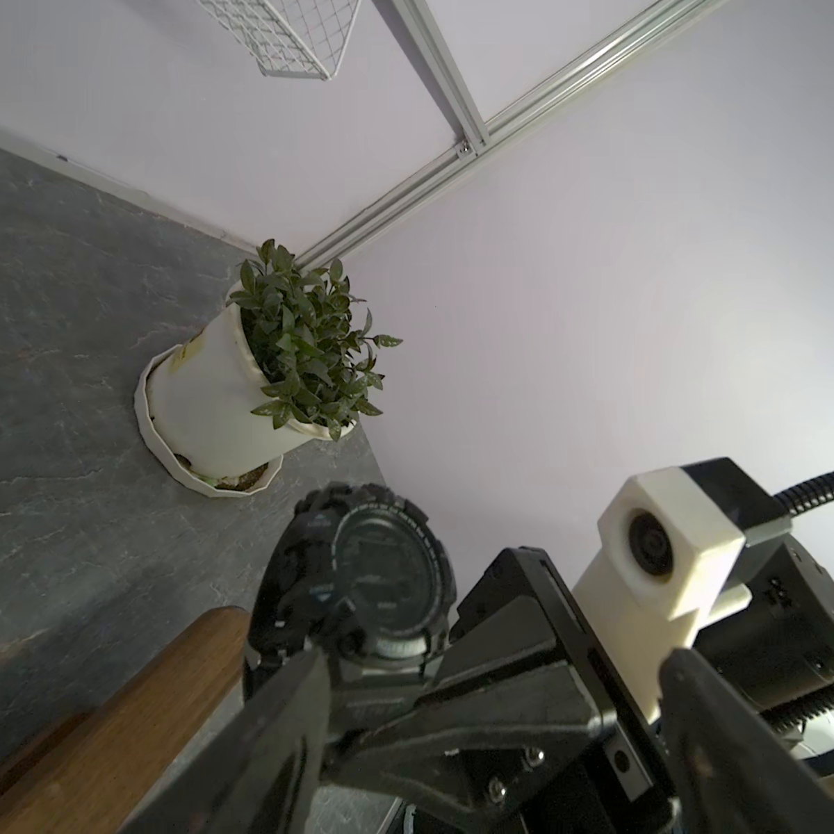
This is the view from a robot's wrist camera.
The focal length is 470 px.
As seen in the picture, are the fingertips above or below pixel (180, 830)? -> above
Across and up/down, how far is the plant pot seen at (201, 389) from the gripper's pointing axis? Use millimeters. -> 251 millimeters to the left, then 84 millimeters down
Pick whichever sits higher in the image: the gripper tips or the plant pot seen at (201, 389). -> the plant pot seen at (201, 389)
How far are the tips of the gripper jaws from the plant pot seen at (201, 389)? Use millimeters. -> 414 millimeters
